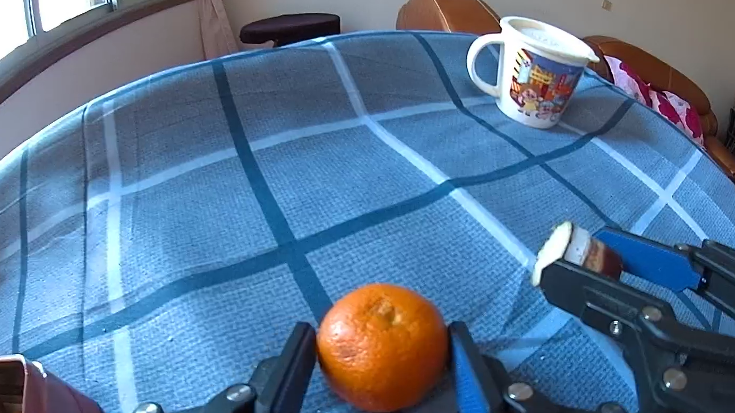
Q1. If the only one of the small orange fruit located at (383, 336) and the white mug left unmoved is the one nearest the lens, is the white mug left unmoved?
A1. No.

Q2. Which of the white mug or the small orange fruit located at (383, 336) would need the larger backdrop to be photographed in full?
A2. The white mug.

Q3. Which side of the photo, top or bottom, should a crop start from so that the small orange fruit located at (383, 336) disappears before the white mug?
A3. Bottom.

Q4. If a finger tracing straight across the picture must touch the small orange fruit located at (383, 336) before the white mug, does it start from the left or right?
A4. Left.

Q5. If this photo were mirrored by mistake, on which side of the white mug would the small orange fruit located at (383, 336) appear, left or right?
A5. Right.

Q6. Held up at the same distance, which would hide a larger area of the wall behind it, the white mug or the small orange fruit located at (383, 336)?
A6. The white mug.

